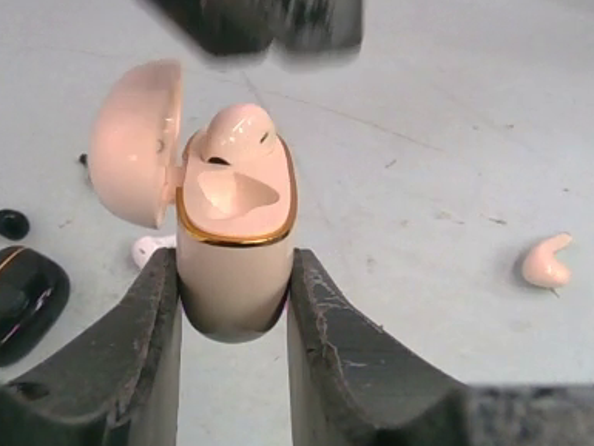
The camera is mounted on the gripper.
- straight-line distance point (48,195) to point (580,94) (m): 0.280
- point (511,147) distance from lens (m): 0.330
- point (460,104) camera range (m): 0.350
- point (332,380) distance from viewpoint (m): 0.082
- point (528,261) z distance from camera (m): 0.289
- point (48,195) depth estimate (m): 0.340
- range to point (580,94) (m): 0.346
